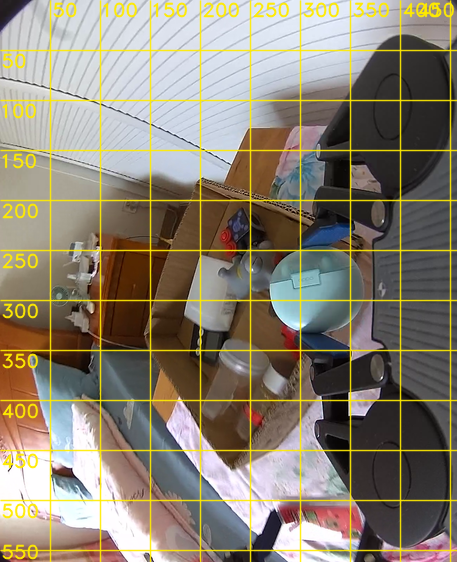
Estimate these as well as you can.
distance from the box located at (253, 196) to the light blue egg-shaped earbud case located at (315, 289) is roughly fifteen centimetres
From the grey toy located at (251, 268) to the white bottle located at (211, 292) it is eight centimetres.
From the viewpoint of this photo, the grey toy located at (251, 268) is twenty-five centimetres away.
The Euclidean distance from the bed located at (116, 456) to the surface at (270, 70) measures one hundred twelve centimetres.
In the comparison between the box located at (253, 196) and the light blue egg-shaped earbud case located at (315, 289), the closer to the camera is the light blue egg-shaped earbud case.
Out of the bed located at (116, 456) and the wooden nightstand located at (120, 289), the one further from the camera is the wooden nightstand.
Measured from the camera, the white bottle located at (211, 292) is thirty-one centimetres away.
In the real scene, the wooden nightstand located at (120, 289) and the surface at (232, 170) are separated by eighty-two centimetres, point to point.
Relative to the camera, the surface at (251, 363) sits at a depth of twenty-six centimetres.
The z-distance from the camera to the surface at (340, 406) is nine centimetres.
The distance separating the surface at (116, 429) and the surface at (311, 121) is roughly one hundred fourteen centimetres.
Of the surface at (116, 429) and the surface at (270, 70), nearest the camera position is the surface at (270, 70).
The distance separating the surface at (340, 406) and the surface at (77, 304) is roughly one hundred thirty-six centimetres.
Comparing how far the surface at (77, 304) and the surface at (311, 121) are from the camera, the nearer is the surface at (311, 121).
